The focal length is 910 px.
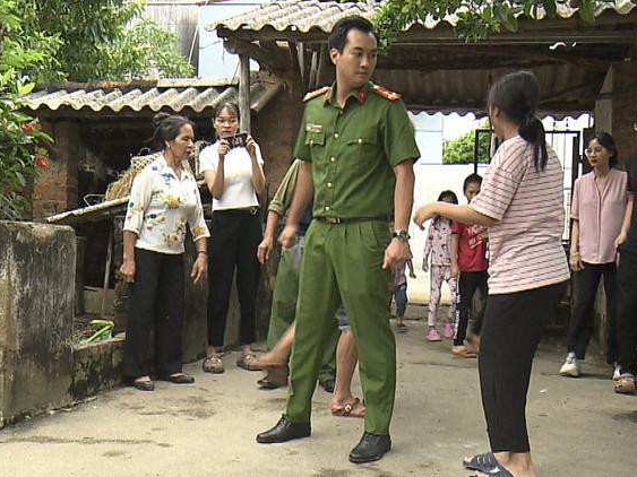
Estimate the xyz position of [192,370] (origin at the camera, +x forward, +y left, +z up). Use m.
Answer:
(6.02, 0.83, -0.87)

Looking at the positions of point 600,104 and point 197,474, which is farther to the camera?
point 600,104

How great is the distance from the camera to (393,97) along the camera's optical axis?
399 cm

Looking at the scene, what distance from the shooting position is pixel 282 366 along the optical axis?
5166 mm

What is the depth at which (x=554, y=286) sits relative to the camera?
11.6 feet

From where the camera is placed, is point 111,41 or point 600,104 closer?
point 600,104

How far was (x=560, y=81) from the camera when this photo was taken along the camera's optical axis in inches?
385

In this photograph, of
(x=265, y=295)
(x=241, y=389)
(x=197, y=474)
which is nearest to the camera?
(x=197, y=474)

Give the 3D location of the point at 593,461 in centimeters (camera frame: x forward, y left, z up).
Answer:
(398, -119, -97)

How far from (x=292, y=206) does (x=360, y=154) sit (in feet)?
2.02

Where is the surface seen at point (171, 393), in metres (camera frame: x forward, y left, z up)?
(5.20, 0.84, -0.89)

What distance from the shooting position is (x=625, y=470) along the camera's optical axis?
12.6 ft

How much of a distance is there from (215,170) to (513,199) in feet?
9.24

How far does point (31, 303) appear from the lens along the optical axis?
170 inches

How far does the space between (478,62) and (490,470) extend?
5.78 meters

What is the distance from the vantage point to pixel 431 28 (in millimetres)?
7084

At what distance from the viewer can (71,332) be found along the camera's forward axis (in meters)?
4.85

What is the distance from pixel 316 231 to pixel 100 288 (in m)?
4.59

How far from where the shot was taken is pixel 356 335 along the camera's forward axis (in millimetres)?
3942

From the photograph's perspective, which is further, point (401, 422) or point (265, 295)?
point (265, 295)

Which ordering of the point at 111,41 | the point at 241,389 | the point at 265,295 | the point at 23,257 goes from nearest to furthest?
the point at 23,257 → the point at 241,389 → the point at 265,295 → the point at 111,41

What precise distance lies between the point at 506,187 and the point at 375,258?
0.67 metres

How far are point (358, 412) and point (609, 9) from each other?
390 cm
